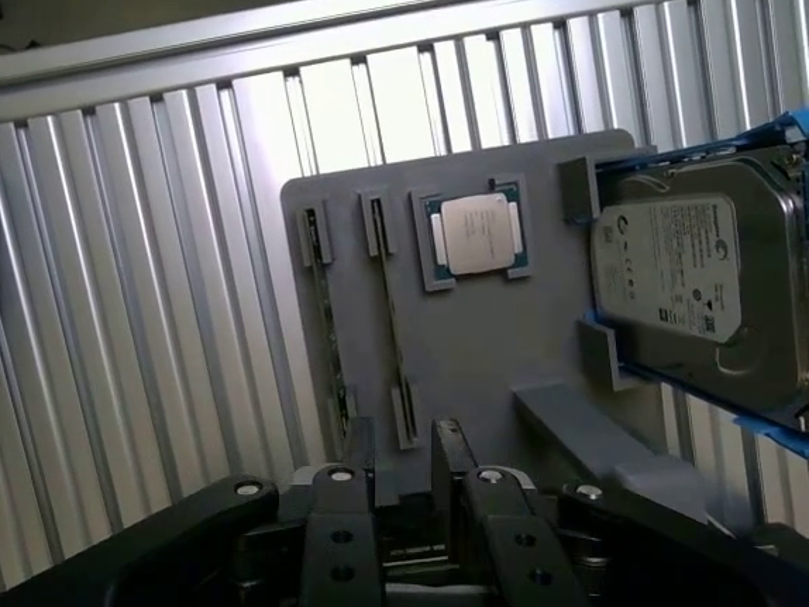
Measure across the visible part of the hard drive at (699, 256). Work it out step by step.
Real size ≈ 10.4 cm
Edge pixels: (697, 151), (702, 395)
Size in pixels = √((702 - 697)² + (395 - 151)²) = 244 px
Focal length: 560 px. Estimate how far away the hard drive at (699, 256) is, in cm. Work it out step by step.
Depth = focal length · real size / size in pixels = 560 · 10.4 / 244 = 23.9 cm
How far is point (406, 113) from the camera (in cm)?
32.8
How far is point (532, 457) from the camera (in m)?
0.334
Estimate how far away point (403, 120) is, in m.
0.328
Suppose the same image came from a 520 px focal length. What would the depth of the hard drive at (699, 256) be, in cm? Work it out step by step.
Depth = focal length · real size / size in pixels = 520 · 10.4 / 244 = 22.2 cm
